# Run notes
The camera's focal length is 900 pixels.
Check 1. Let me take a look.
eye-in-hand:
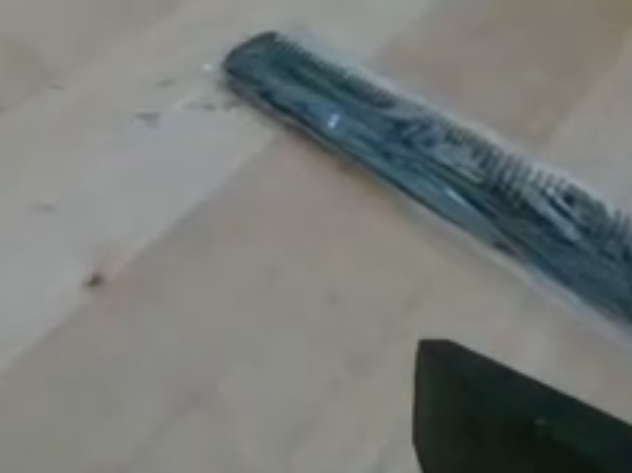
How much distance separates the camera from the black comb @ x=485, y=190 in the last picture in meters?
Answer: 0.214
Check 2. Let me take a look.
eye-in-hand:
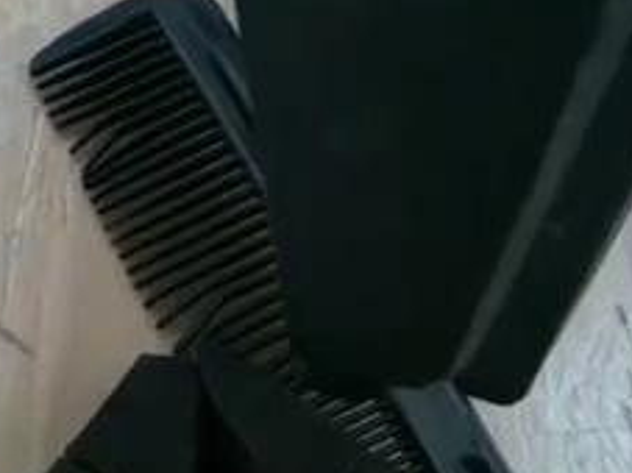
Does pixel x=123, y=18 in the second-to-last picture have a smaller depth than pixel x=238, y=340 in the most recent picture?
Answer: no
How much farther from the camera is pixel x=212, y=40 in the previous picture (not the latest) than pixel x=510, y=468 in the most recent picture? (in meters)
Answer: 0.125
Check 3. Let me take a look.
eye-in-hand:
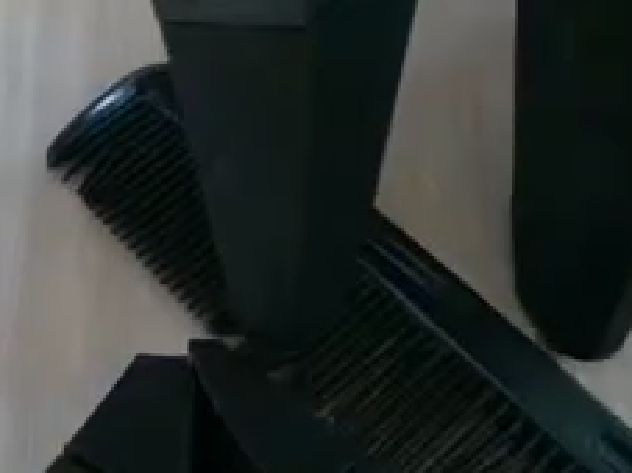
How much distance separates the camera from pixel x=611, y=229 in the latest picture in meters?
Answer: 0.114
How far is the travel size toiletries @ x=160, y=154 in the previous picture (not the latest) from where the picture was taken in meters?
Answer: 0.103
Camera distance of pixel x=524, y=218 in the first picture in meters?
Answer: 0.212
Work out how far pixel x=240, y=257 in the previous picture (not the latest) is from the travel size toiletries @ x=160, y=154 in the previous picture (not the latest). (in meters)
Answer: 0.015
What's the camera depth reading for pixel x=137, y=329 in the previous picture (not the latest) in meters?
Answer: 0.096
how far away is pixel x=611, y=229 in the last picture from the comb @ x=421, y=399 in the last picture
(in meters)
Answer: 0.029
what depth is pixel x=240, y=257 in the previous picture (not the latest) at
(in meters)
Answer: 0.100
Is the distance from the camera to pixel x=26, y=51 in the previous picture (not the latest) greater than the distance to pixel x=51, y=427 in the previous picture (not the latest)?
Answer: yes
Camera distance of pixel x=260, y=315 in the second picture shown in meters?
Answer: 0.097
